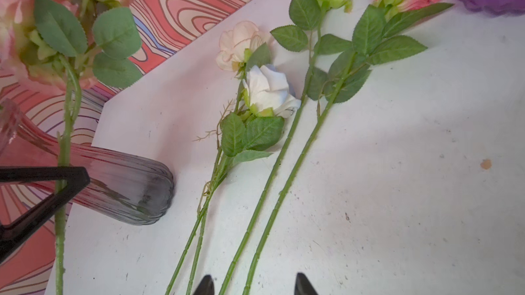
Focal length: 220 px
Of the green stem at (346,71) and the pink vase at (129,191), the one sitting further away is the pink vase.
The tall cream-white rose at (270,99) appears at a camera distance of 263 mm.
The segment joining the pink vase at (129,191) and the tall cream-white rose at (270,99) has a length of 226 mm.
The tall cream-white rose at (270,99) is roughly 56 mm across.
